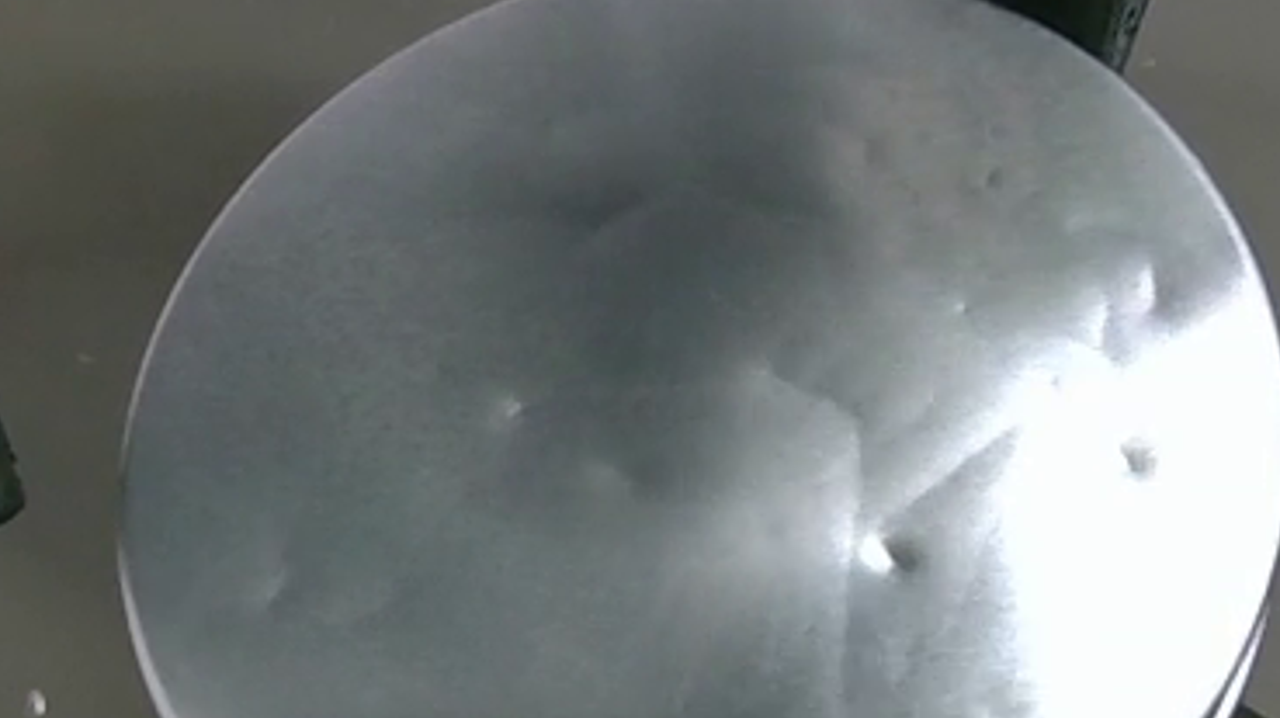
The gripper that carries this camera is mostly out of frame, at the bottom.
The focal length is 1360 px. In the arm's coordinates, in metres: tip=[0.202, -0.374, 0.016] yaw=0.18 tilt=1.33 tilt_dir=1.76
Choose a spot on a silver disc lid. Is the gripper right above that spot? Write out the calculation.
Silver disc lid: pixel (705, 442)
Spot straight below the gripper: (737, 690)
Error right in the image ≈ 0.003 m
Error up in the image ≈ -0.004 m
Image right, in the arm's axes = (cos(yaw), sin(yaw)) = (cos(0.18), sin(0.18)) = (0.984, 0.179)
Image up, in the arm's axes = (-sin(yaw), cos(yaw)) = (-0.179, 0.984)
Move = error right × image right + error up × image up = 0.003 × (0.984, 0.179) + (-0.004) × (-0.179, 0.984) = (0.004, -0.003) m
Goal = tip + move = (0.202, -0.374) + (0.004, -0.003) = (0.206, -0.377) m
Length of the move = √(0.004² + (-0.003)²) = 0.005 m
Lined up (within 0.02 m)? 0.005 < 0.02, so yes
